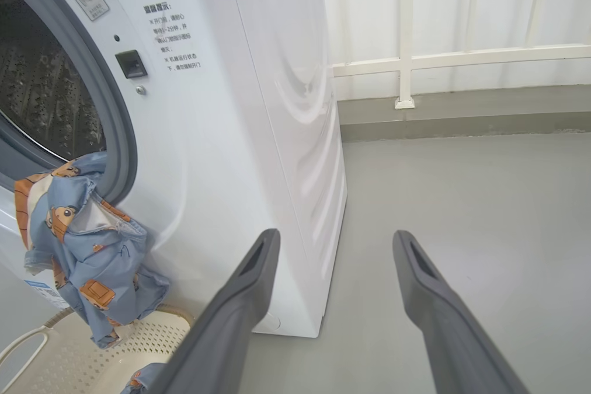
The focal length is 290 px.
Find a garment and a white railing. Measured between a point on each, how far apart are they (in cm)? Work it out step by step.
Garment: pixel (83, 239), depth ≈ 30.5 cm
White railing: pixel (532, 52), depth ≈ 78.7 cm
Offset in the image plane ≈ 94.8 cm
Depth offset = 78.7 − 30.5 = 48.2 cm
Straight-line distance = √(offset in the image plane² + depth offset²) = √(94.8² + 48.2²) = 106.3 cm
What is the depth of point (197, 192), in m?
0.27
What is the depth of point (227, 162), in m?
0.24
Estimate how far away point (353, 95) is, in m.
0.98
